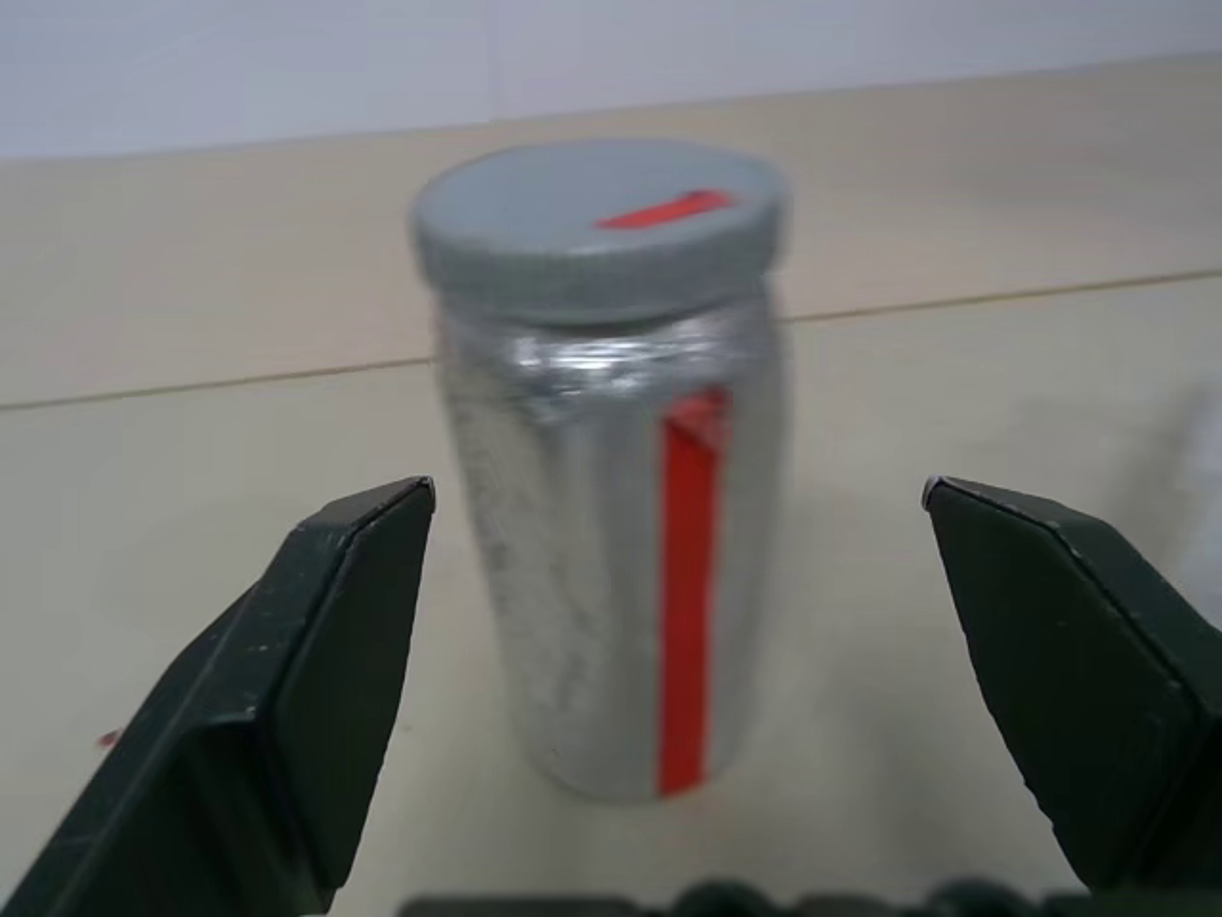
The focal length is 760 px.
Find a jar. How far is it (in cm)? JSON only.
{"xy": [608, 478], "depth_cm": 10.2}
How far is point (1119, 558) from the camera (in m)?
0.072
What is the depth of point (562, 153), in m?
0.115
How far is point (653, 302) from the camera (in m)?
0.094
